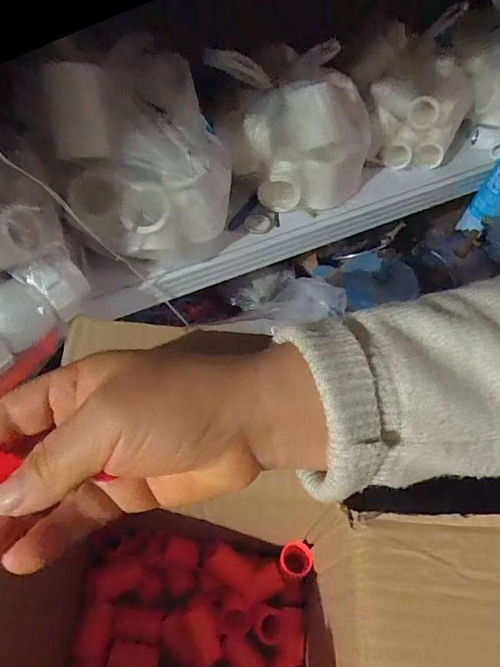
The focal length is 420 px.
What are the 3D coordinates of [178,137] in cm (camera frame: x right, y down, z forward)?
(-8.5, -23.4, 50.4)

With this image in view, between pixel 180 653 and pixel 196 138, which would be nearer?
pixel 180 653

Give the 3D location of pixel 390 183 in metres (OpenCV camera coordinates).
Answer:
(0.247, -0.263, 0.741)

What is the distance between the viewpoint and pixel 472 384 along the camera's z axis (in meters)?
0.190

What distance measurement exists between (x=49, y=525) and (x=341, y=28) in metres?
0.641

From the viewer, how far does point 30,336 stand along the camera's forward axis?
487 mm

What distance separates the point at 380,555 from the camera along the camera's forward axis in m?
0.208

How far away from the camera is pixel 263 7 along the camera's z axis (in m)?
0.481

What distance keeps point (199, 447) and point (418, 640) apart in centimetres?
13.4

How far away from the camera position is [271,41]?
0.587 metres

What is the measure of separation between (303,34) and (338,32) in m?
0.052

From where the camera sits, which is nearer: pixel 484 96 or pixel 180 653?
pixel 180 653

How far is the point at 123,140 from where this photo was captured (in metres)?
0.494

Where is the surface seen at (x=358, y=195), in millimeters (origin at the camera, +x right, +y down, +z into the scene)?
(181, -228, 701)

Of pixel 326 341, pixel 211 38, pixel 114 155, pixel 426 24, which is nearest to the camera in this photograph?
pixel 326 341

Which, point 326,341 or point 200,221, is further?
point 200,221

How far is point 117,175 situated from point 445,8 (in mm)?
728

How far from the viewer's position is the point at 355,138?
0.672 meters

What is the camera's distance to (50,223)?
489 mm

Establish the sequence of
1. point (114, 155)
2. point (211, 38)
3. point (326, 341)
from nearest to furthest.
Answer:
point (326, 341) < point (114, 155) < point (211, 38)

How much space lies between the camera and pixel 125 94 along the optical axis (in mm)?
482

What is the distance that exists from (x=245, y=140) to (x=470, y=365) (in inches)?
19.76

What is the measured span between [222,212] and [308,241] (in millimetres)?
178
